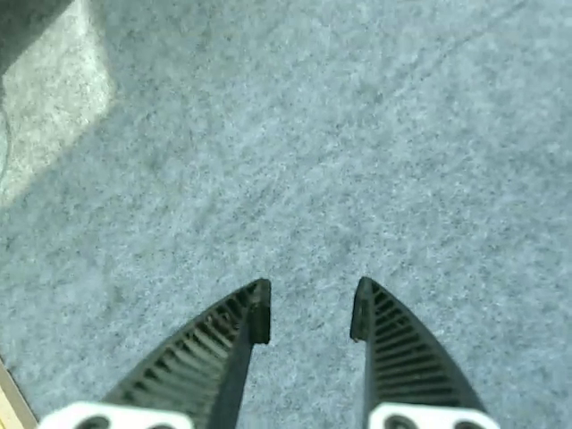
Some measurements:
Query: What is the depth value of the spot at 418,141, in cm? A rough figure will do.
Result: 18
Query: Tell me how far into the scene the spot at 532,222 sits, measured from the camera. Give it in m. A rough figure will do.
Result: 0.16
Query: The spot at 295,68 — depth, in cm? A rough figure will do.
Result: 21
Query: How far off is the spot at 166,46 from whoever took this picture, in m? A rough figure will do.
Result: 0.23
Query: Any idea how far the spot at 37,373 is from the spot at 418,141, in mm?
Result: 227
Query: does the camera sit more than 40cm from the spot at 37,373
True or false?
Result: false
